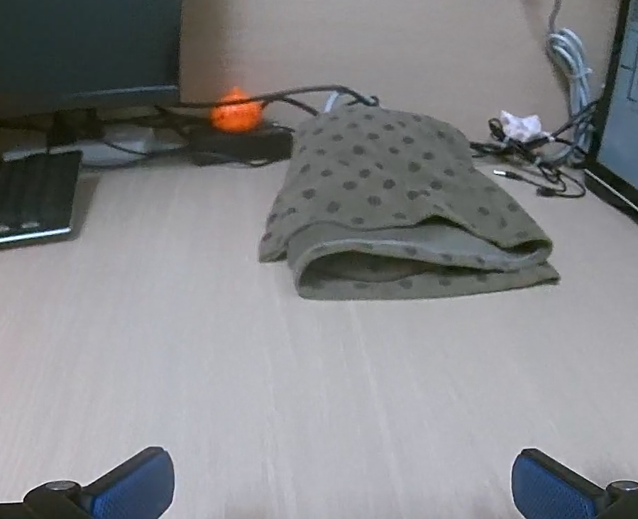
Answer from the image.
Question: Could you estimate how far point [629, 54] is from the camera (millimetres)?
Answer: 513

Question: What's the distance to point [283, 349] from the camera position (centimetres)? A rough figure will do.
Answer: 31

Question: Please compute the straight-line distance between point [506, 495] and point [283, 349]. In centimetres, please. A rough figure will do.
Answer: 15

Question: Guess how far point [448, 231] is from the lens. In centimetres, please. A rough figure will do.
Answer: 39

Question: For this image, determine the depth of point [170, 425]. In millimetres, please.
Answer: 254

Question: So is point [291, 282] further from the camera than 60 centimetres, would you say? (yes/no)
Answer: No

